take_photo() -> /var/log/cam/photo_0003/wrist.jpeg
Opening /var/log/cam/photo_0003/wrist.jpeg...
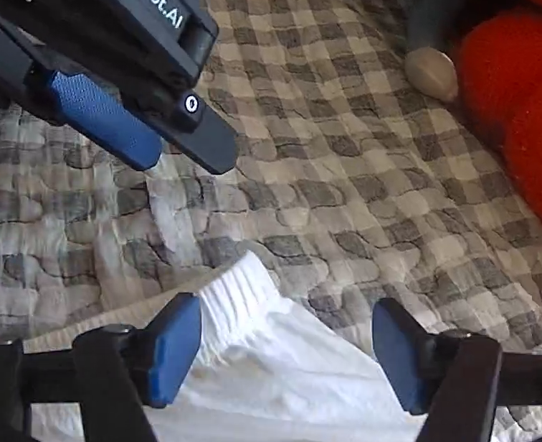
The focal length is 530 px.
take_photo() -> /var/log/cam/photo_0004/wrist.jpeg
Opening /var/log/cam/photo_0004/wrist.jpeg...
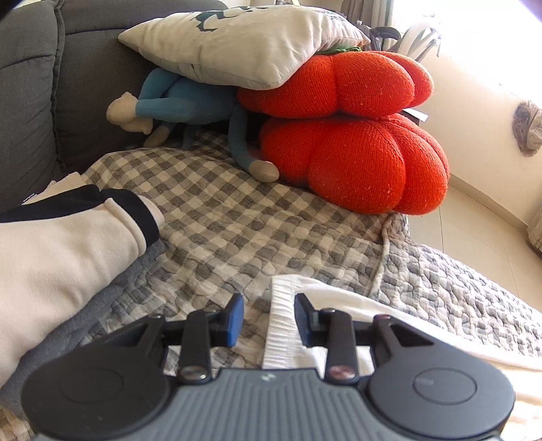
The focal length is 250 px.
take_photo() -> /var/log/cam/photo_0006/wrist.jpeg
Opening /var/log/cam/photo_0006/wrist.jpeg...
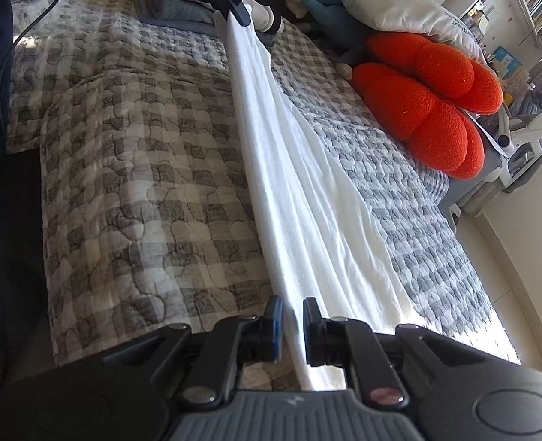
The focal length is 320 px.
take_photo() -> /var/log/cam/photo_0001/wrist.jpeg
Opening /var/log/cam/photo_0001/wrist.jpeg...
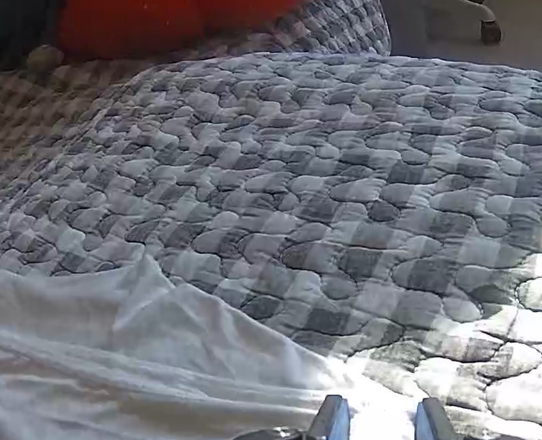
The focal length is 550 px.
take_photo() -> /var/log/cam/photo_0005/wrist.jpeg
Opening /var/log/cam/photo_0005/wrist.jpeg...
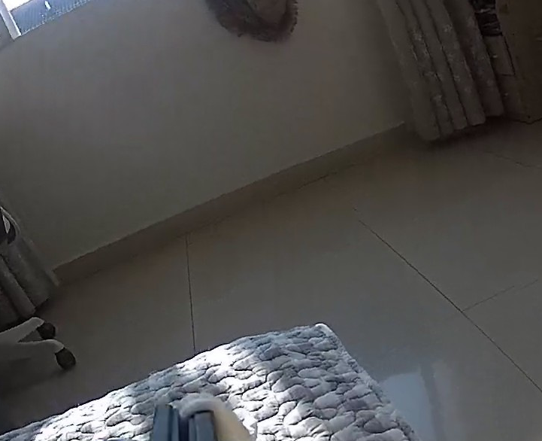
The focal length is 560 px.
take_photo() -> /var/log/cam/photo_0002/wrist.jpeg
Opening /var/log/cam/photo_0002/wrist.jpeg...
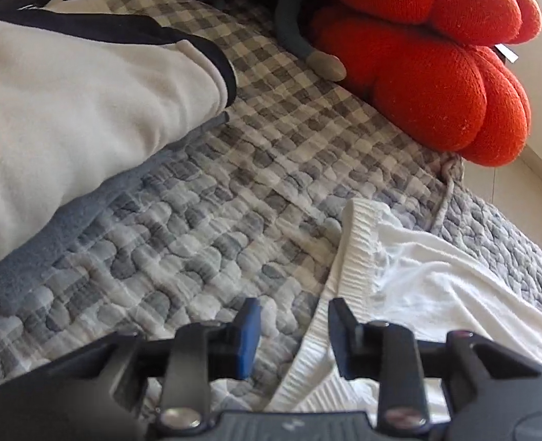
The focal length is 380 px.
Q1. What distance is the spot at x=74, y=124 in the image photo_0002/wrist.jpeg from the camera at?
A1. It's roughly 14.3 cm from the lens.

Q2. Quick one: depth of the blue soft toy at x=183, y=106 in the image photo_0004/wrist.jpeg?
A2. The camera is 35.5 cm from the blue soft toy at x=183, y=106 in the image photo_0004/wrist.jpeg.

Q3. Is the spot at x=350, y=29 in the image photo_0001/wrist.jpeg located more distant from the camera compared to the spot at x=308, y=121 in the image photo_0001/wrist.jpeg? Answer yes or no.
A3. yes

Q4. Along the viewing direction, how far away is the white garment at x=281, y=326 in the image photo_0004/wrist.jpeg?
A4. It's roughly 19.4 cm from the lens.

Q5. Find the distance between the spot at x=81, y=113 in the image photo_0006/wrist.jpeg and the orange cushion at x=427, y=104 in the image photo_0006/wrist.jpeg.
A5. 56.0 cm

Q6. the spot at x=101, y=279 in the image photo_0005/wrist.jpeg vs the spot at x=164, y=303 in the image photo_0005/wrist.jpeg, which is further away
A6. Farther: the spot at x=101, y=279 in the image photo_0005/wrist.jpeg

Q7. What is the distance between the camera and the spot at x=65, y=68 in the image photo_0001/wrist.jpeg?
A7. It's roughly 55.2 cm from the lens.

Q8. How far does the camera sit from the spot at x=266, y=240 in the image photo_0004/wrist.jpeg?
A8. About 29.3 cm from the camera.

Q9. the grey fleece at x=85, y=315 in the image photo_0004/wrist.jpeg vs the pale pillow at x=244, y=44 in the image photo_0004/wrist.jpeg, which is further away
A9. My answer is the pale pillow.

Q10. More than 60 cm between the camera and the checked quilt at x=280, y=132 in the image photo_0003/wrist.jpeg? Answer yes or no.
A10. no

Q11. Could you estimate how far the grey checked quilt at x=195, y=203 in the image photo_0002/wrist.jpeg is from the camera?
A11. 26.5 cm or so.

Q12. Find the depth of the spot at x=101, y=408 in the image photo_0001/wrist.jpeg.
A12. 18.5 cm or so.

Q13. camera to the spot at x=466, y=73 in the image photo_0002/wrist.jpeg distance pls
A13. Estimated at 38.6 cm.

